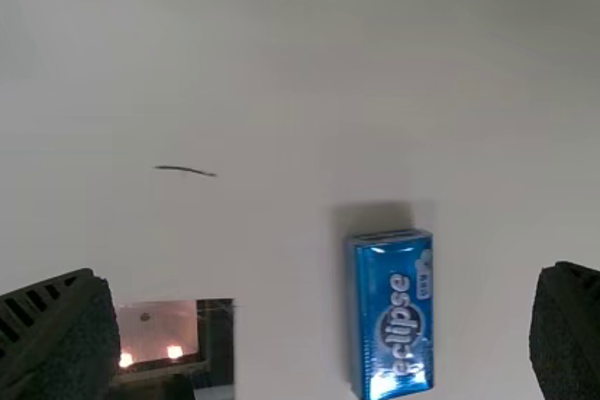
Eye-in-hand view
[request] Quick check: width of the blue box? Write numbers in words.
[reply] four centimetres
[request] length the blue box please
Write numbers in words.
[reply] eight centimetres
[request] Find the distance between the blue box and the camera. Write numbers in words.
[reply] twenty-five centimetres
